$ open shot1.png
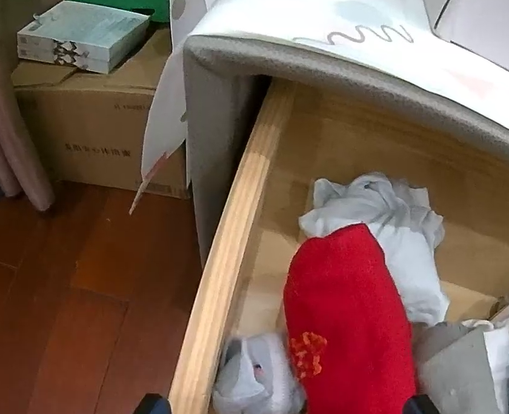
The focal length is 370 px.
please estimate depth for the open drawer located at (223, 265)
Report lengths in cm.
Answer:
16.3 centimeters.
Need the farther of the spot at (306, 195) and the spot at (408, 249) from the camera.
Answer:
The spot at (306, 195).
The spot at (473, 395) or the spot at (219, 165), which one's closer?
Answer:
The spot at (473, 395).
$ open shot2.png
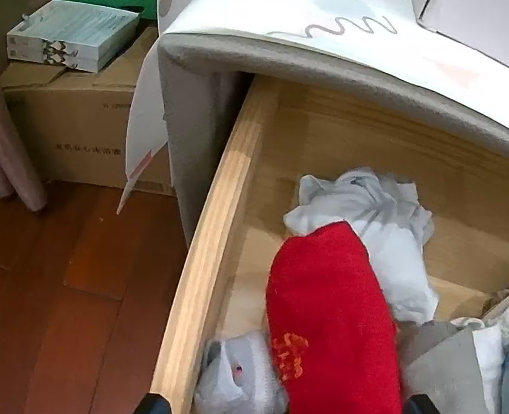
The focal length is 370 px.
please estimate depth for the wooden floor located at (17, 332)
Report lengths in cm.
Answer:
49.7 centimeters.
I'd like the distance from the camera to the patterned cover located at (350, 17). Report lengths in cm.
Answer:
16.2 centimeters.
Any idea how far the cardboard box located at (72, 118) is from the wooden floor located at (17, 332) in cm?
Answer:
34.5 centimeters.
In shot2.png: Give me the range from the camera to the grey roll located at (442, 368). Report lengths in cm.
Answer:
13.3 centimeters.
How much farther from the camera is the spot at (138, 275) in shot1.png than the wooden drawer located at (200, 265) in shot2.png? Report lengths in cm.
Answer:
40.8 centimeters.
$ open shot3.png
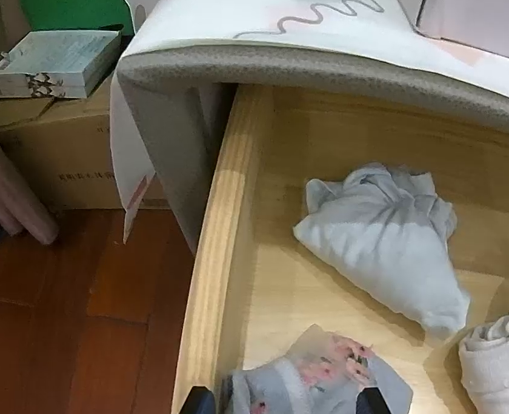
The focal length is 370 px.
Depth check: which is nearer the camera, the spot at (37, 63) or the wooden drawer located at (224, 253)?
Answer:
The wooden drawer located at (224, 253).
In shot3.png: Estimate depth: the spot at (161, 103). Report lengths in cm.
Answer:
15.0 centimeters.
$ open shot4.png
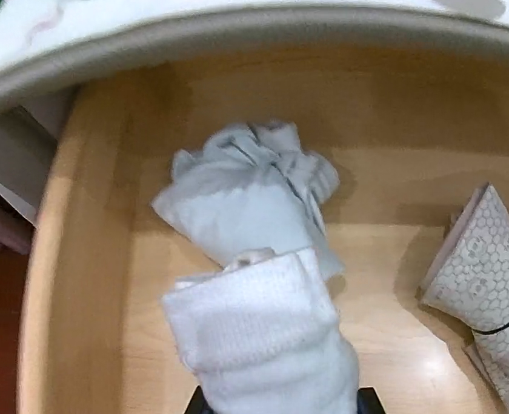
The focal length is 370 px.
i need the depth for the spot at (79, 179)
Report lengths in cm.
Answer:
21.0 centimeters.
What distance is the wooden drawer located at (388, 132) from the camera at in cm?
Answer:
23.8 centimeters.
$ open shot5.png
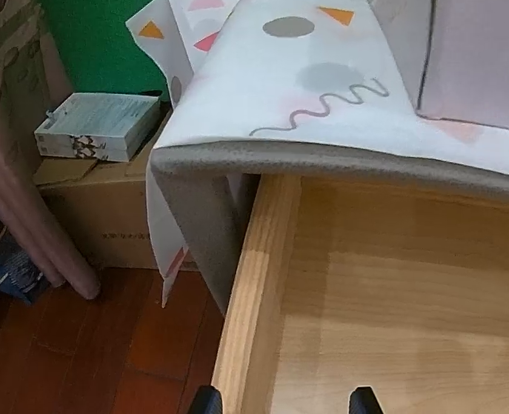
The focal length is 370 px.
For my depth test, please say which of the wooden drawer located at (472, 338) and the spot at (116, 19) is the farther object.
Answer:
The spot at (116, 19).
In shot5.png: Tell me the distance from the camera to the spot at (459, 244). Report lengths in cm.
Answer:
26.1 centimeters.
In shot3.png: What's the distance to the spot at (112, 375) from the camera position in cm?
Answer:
49.2 centimeters.
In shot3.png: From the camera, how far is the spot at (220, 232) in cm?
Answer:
16.0 centimeters.
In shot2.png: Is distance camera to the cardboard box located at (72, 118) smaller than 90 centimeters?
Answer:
Yes.
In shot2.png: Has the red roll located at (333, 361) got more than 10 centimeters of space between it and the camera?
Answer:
Yes.
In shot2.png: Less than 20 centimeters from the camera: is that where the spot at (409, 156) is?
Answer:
No.
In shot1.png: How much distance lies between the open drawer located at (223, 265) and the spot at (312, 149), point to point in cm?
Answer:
16.6 centimeters.
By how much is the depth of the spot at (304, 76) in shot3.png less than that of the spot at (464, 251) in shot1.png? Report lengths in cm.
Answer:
14.2 centimeters.
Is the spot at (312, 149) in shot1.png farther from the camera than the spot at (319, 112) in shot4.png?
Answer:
Yes.
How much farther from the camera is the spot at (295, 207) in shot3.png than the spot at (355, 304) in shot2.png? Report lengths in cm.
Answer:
10.0 centimeters.
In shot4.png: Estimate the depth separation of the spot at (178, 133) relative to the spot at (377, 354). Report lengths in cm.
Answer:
8.6 centimeters.
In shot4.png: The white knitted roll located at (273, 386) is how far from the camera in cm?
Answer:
8.3 centimeters.
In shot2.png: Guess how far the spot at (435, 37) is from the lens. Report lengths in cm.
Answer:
16.9 centimeters.
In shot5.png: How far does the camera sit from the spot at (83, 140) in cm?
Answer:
52.8 centimeters.
